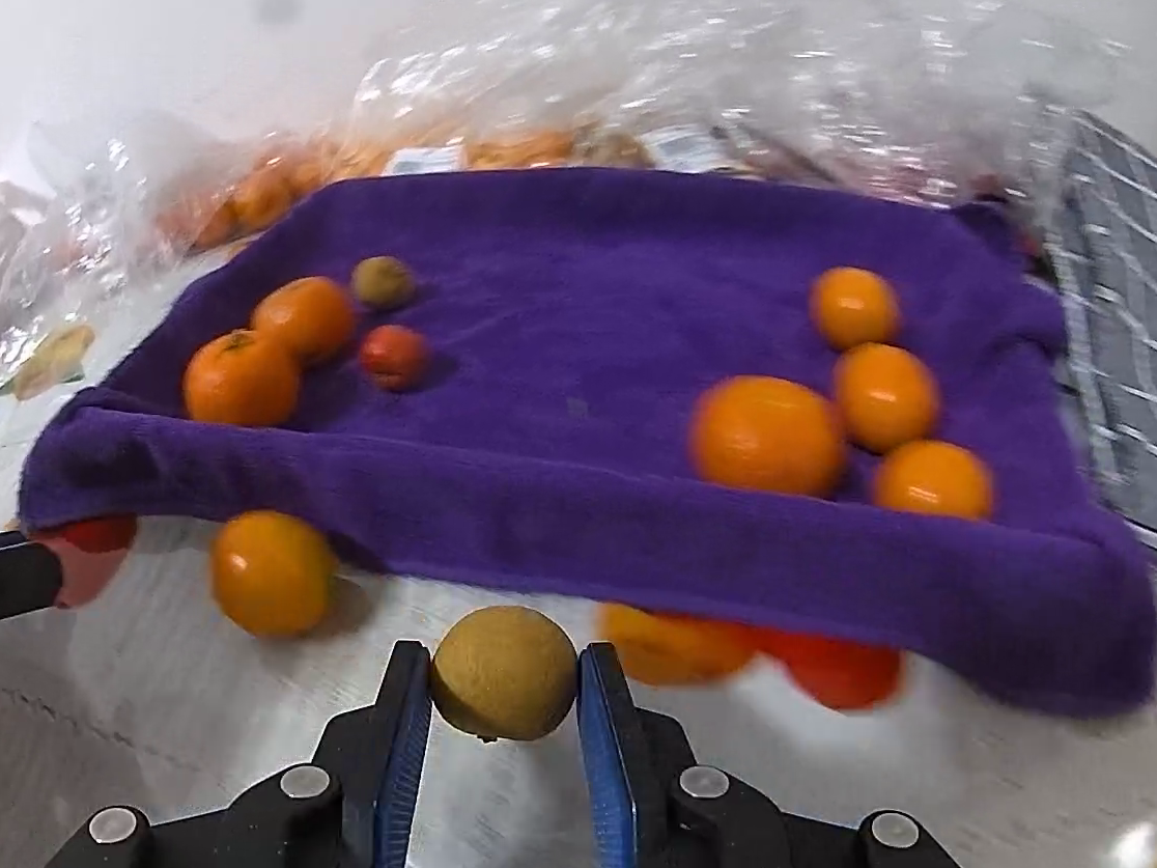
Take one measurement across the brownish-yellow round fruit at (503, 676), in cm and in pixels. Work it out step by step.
Real span ≈ 2.4 cm
Edge pixels: (503, 606), (503, 737)
Span in pixels = 737 - 606 = 131 px
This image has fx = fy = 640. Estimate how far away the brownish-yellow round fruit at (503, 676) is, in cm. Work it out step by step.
Depth = focal length × real span / span in pixels = 640 × 2.4 / 131 = 11.7 cm
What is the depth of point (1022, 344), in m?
0.155
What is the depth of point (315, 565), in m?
0.158
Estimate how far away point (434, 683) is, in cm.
11.1
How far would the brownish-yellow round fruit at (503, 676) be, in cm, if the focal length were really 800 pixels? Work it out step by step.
Depth = focal length × real span / span in pixels = 800 × 2.4 / 131 = 14.7 cm
